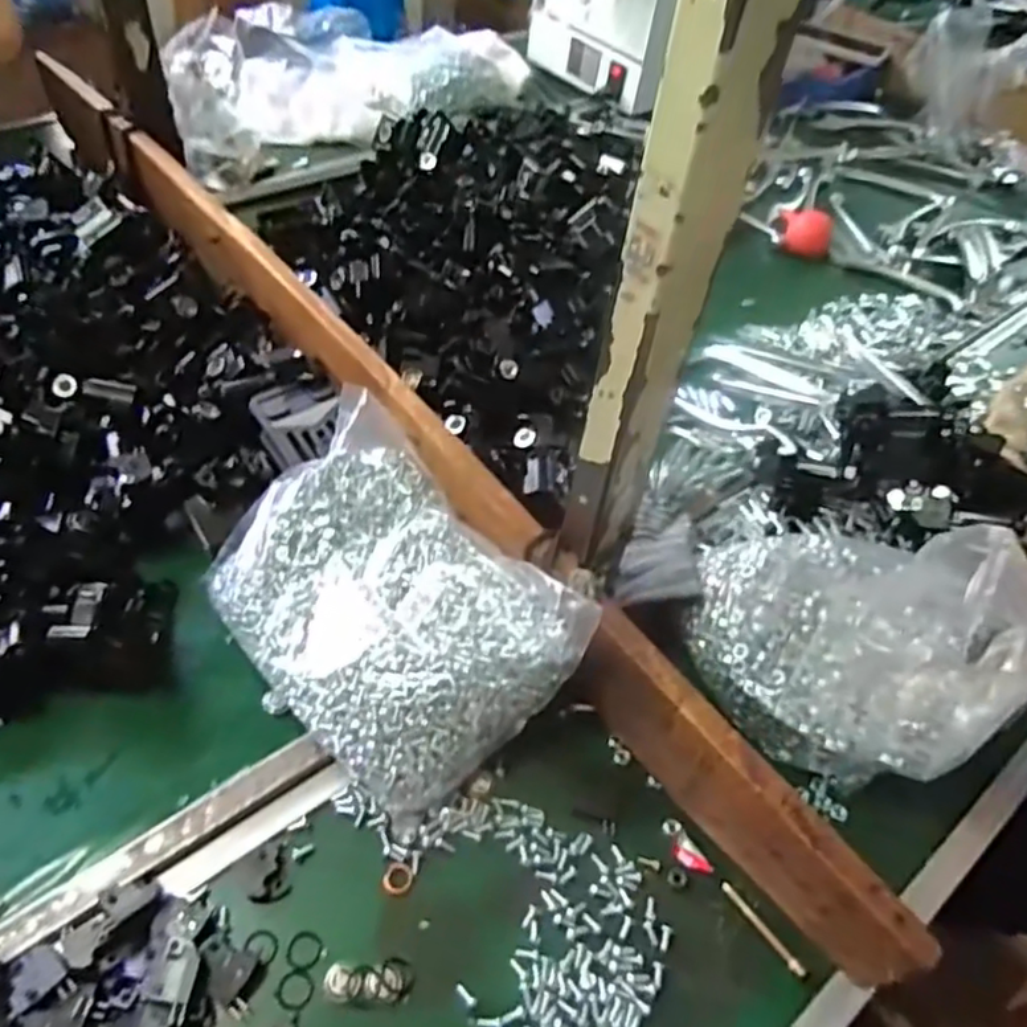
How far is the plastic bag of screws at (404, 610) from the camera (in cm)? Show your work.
Opposite edges: (260, 498), (516, 736)
Actual size: about 22.2 cm
Size in the image = sqrt((516 - 260)^2 + (736 - 498)^2) = 350 px
Focal length: about 770 px
Distance = focal length * actual size / size in the image = 770 * 22.2 / 350 = 48.8 cm
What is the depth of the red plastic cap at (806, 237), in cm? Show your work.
Opposite edges: (780, 233), (832, 233)
Actual size: about 6.2 cm
Size in the image = 832 - 780 = 52 px
Distance = focal length * actual size / size in the image = 770 * 6.2 / 52 = 91.8 cm
